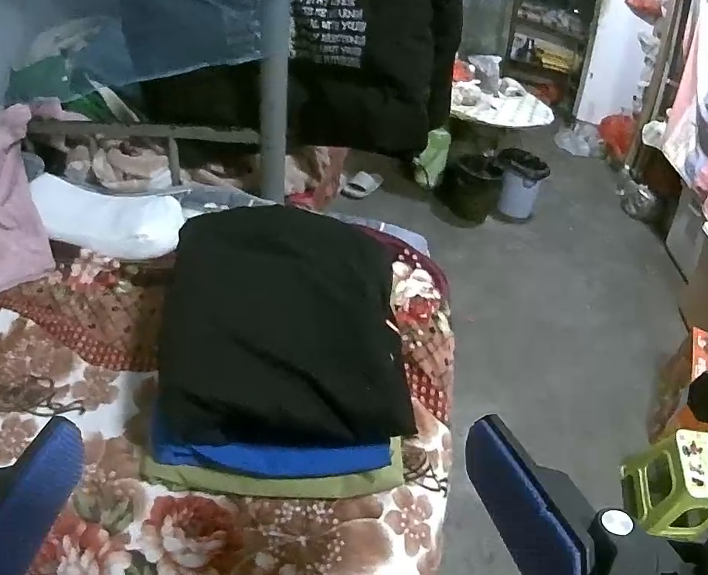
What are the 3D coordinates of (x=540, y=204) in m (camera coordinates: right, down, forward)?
(1.072, -0.464, 2.535)

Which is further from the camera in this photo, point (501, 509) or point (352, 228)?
point (352, 228)

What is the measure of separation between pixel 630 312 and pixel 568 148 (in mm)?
1900

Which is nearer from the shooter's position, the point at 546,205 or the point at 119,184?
the point at 119,184

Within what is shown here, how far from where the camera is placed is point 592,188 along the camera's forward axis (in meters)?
2.825

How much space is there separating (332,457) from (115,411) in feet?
1.091

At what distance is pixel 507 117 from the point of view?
2201 millimetres

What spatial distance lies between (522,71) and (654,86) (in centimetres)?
162.6

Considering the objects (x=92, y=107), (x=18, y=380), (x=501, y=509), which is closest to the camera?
(x=501, y=509)

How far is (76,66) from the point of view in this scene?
0.832m

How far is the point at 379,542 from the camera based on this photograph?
20.34 inches

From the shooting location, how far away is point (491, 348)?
164.2 cm

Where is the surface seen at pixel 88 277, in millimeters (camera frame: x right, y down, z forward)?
(-500, -20, 802)

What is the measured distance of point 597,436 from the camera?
138.9 centimetres

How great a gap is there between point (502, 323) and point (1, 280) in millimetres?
1616

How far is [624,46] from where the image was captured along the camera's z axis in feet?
10.238

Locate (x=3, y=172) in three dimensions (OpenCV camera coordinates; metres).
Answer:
(-0.757, -0.262, 0.814)

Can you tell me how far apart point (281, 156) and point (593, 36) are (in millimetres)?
3615

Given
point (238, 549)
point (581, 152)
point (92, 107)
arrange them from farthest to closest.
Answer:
point (581, 152), point (92, 107), point (238, 549)

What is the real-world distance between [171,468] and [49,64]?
917mm

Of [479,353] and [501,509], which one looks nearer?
[501,509]

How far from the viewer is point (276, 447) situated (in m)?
0.512

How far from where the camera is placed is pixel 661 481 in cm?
117.2
